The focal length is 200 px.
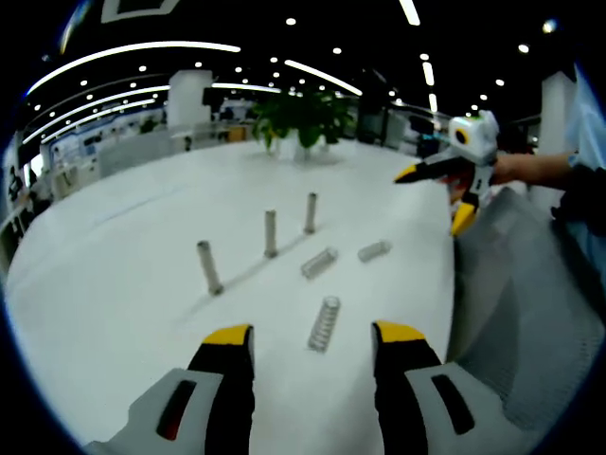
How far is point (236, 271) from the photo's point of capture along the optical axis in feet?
0.693

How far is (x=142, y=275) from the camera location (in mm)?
177

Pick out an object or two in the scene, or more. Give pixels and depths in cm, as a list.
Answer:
- pins (272, 233): 22.3 cm

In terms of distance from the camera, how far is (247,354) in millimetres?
80

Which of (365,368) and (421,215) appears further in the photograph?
(421,215)

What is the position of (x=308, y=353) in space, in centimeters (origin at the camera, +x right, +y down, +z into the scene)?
(-0.1, 9.6, 14.0)

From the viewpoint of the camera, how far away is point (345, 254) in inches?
10.11

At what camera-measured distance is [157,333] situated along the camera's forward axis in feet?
0.412

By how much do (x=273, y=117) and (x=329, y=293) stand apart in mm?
635

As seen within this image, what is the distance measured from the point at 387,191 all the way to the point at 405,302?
391 millimetres

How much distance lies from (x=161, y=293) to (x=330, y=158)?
802 mm

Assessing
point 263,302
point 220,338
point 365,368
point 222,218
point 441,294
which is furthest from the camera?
point 222,218

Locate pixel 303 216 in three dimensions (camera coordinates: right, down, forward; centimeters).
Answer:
(-0.9, -2.6, 33.7)

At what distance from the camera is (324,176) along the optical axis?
1.833 ft

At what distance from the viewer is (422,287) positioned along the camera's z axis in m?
0.210

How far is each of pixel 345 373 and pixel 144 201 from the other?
0.495 m

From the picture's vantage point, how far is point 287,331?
156mm

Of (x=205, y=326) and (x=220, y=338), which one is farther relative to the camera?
(x=205, y=326)
